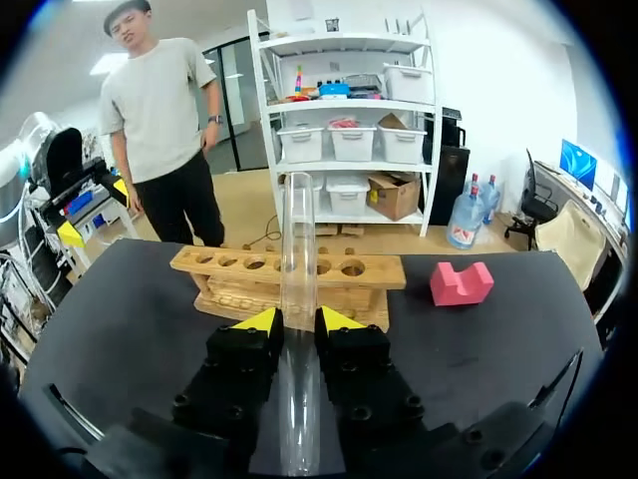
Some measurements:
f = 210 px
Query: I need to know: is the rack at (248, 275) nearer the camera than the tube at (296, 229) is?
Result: no
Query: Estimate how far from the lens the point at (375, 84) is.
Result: 106.9 cm
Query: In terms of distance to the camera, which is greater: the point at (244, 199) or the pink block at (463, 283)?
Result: the point at (244, 199)
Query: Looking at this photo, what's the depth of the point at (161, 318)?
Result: 23.0 cm
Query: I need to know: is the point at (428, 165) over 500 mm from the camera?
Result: yes
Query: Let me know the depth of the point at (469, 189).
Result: 131.9 cm
